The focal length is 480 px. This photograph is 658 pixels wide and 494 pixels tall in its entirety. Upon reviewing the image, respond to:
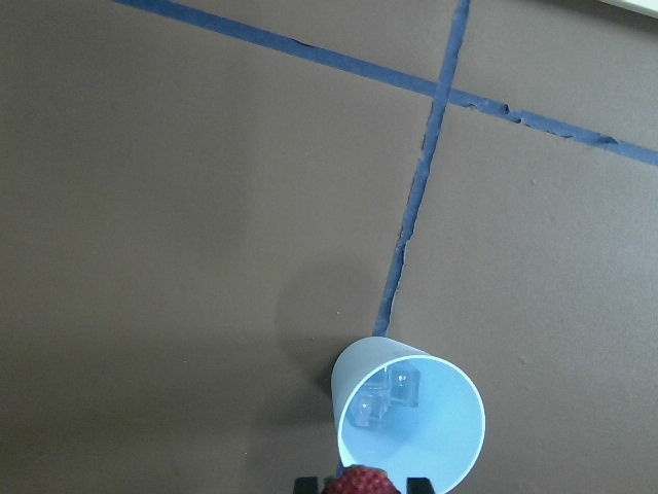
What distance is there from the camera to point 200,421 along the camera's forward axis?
1.005 feet

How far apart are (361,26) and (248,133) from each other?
101mm

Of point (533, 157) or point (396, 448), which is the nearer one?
point (396, 448)

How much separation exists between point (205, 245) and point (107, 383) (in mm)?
104

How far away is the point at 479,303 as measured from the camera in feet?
1.08

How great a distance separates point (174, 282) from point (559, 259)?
26.3cm

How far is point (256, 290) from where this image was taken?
0.31 m

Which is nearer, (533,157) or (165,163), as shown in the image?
(165,163)

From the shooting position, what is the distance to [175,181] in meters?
0.30

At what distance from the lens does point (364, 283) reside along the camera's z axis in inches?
12.51

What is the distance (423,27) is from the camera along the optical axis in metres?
0.31

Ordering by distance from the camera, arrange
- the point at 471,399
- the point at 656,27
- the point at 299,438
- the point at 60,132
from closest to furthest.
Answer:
the point at 471,399
the point at 60,132
the point at 299,438
the point at 656,27

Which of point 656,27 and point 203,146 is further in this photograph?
point 656,27

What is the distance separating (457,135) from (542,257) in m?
0.10

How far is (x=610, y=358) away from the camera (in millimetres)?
348

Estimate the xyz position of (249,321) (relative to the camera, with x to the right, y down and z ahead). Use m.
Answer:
(-0.052, 0.046, 0.308)

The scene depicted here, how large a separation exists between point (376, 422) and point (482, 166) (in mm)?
184

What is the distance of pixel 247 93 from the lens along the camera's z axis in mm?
300

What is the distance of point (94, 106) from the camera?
0.942ft

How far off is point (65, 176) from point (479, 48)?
27.7 centimetres

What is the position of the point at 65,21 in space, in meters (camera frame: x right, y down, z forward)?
(-0.157, -0.136, 0.282)

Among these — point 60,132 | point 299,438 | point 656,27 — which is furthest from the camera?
point 656,27

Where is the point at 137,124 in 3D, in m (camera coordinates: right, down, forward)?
(-0.117, -0.077, 0.291)
